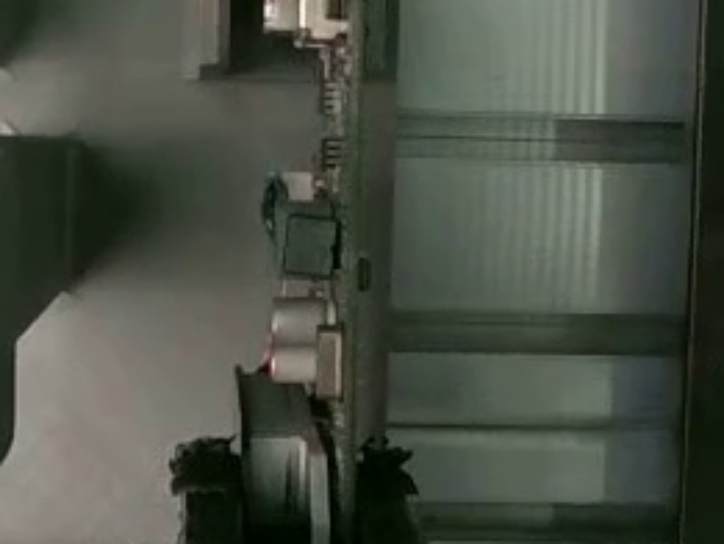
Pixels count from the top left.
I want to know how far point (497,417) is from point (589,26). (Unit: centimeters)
approx. 8.0 cm

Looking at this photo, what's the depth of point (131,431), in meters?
approx. 0.216 m

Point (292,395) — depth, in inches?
approx. 6.0 in

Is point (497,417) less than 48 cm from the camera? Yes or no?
yes

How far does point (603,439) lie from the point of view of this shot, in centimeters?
approx. 23.2 cm

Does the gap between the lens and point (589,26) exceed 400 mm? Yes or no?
no

